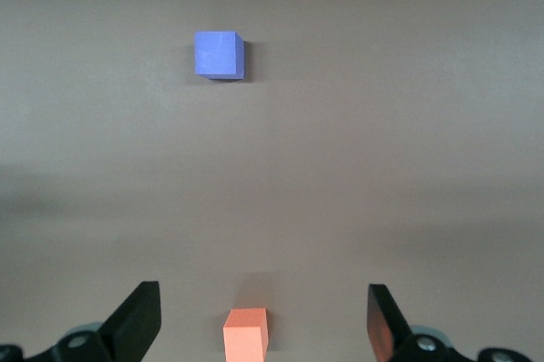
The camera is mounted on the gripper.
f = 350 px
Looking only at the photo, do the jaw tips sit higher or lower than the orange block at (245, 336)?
The jaw tips are higher in the photo.
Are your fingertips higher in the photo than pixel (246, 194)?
No.
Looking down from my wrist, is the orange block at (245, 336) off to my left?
Yes.
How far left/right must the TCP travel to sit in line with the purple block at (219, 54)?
8.6 cm to the left, approximately.
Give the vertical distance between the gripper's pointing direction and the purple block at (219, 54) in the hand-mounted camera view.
17.3 cm up in the tool frame.
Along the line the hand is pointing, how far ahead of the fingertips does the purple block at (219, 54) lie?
Close to 35.7 cm.
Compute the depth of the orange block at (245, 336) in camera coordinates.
Looks like 55.2 cm.
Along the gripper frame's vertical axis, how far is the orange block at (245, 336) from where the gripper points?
Offset is 25.8 cm down.
